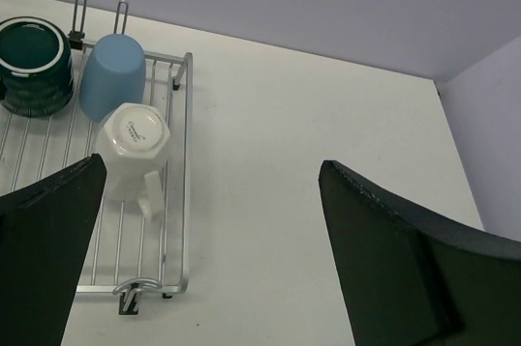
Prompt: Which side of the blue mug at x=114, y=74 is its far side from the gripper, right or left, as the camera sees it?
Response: left

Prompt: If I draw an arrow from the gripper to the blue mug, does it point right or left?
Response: left

